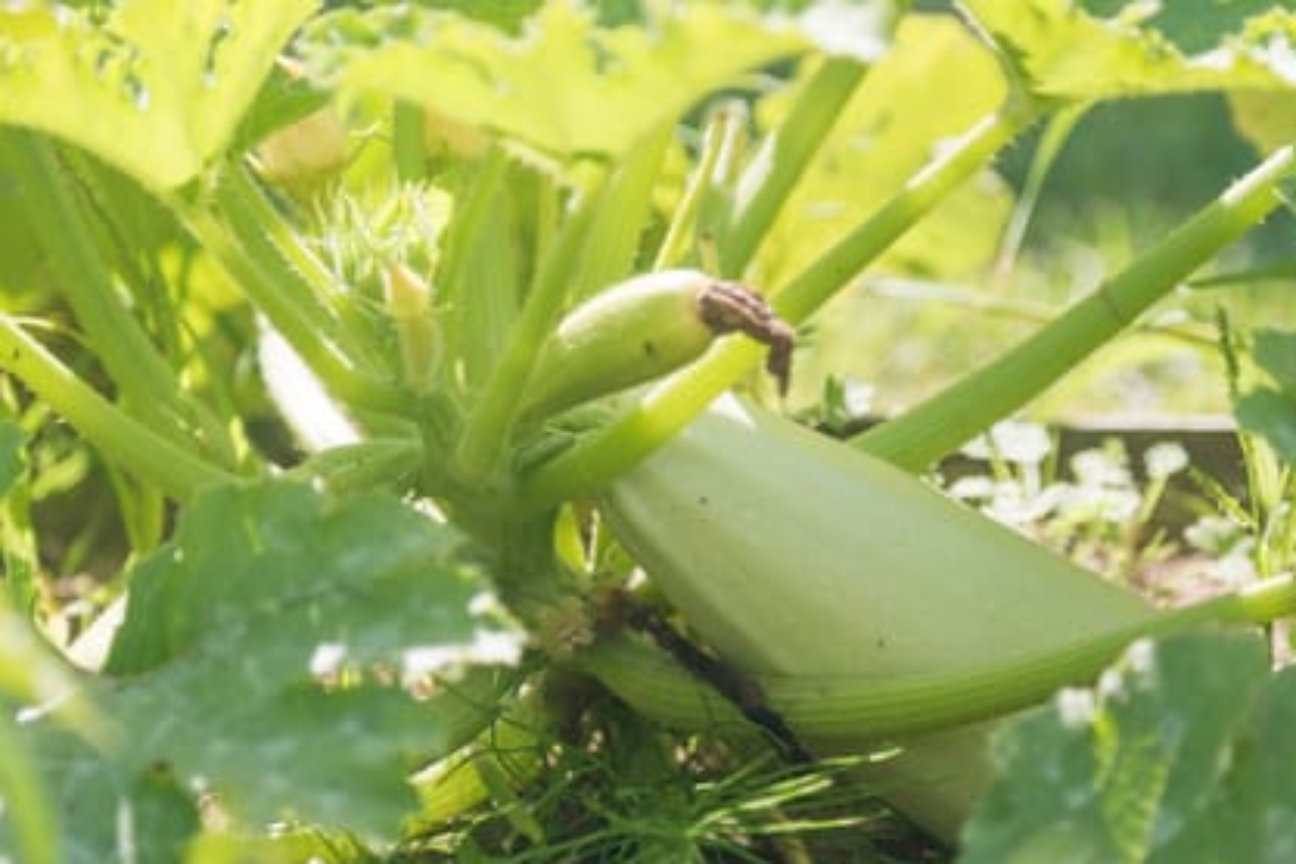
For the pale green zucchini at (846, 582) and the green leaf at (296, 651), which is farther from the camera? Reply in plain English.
The pale green zucchini is the farther one.
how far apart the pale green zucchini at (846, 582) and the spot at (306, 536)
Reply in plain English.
approx 0.29 m
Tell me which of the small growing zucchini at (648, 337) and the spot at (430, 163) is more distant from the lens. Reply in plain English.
The spot at (430, 163), by depth.
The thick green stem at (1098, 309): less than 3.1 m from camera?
Yep.
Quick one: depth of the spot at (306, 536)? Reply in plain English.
The camera is 1.33 m from the spot at (306, 536).
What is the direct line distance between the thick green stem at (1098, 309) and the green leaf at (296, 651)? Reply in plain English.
approx 0.43 m
